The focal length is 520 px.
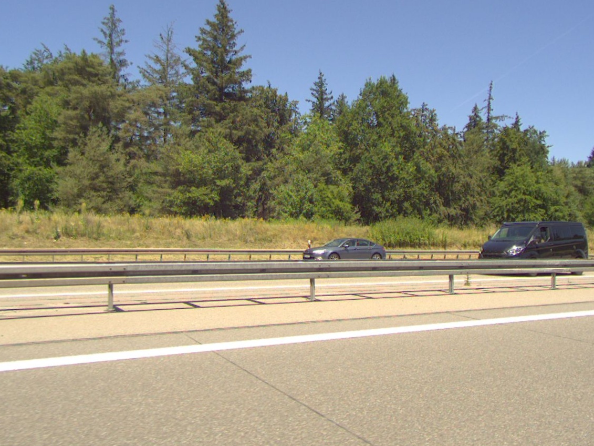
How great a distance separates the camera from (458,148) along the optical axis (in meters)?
71.6

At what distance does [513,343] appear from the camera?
22.1 ft

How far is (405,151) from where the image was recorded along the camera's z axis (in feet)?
194

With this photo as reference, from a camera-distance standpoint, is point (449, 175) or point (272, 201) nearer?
point (272, 201)

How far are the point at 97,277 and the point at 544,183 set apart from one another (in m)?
71.1

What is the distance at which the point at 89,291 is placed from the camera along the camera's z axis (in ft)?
33.8

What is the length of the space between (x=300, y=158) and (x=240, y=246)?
91.0ft

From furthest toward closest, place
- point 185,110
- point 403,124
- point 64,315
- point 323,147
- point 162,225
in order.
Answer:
point 403,124 → point 323,147 → point 185,110 → point 162,225 → point 64,315

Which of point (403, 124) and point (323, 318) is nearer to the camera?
point (323, 318)

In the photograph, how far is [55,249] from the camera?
78.4 ft

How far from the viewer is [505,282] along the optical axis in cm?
1466

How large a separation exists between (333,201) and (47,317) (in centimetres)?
4051

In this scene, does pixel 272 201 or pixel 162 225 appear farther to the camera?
pixel 272 201

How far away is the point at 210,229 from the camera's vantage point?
32.1m

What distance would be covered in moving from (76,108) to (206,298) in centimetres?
3962

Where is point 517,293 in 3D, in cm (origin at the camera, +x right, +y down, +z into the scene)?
(486, 151, 1190)

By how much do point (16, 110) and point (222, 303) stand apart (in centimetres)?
4981

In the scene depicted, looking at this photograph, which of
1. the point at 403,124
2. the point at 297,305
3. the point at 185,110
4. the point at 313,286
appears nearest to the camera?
the point at 297,305

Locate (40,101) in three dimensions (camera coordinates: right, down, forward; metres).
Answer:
(-22.40, -10.19, 43.59)

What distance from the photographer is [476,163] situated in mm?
68130

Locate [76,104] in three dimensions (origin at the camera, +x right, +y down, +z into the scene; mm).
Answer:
(-18947, -9756, 43217)

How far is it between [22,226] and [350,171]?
1453 inches

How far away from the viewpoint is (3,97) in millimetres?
46662
